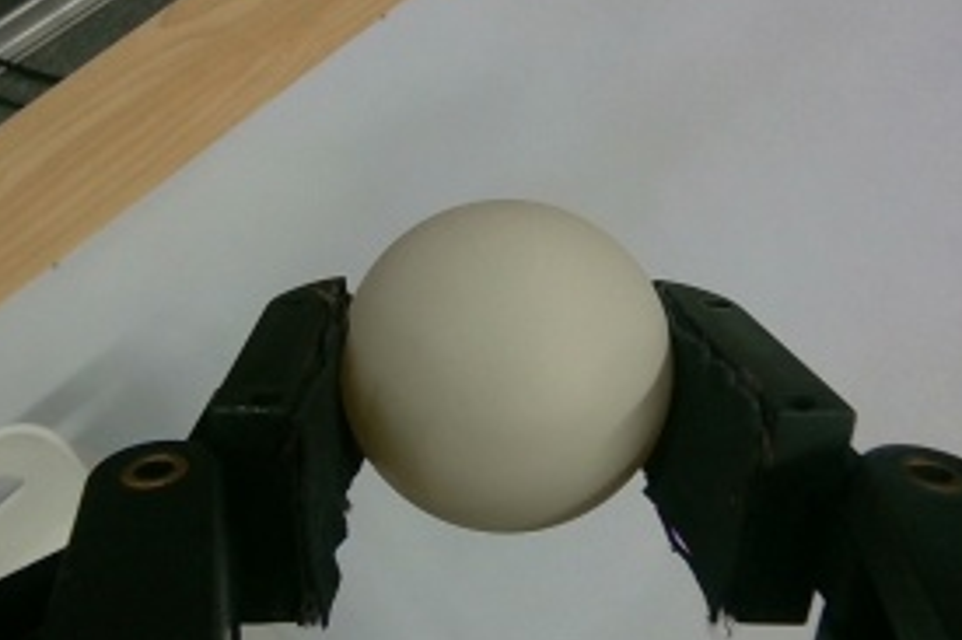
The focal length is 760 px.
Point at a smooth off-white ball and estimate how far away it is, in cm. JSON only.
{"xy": [505, 379], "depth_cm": 8.3}
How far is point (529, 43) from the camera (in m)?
0.376
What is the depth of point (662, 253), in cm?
34.3
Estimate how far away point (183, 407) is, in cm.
32.6
